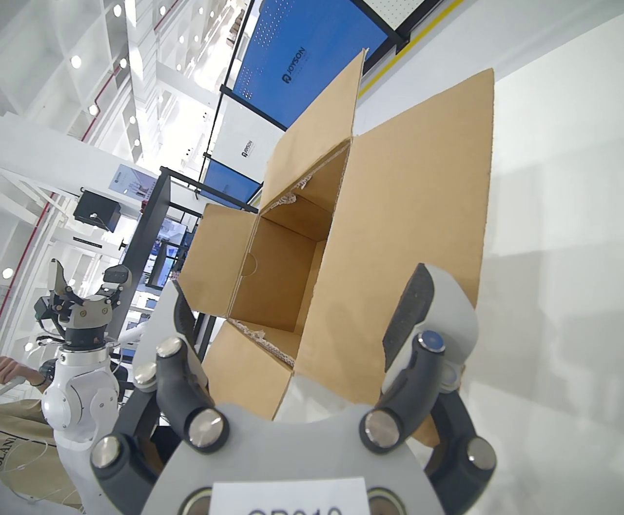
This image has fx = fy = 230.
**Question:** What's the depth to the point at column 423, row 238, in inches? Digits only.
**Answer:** 5.7

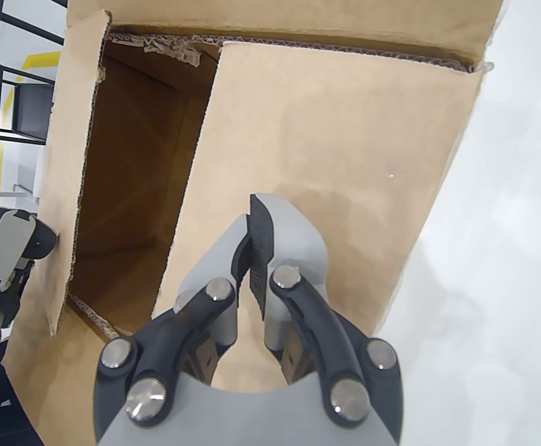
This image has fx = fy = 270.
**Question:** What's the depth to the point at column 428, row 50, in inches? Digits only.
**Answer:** 3.8

